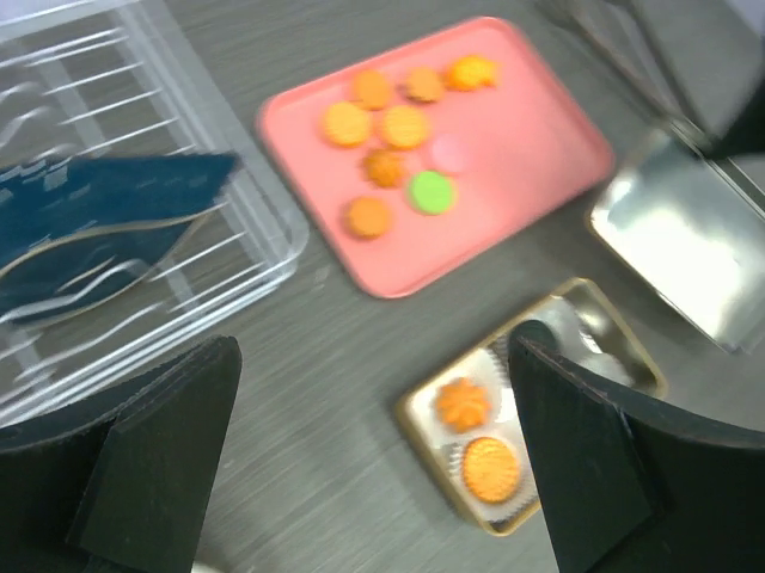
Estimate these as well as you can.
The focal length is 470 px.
Question: Sighting down the gripper, is the green cookie at 432,190 within 2 in of that line? Reply YES or NO.
Answer: NO.

Question: Test item: indicate whether the pink tray at 538,152 is located left or right of the gripper.
Answer: Right.

Question: Given the gripper's current pointing direction, how far ahead of the fingertips is the pink tray at 538,152?
Answer: 13.0 in.

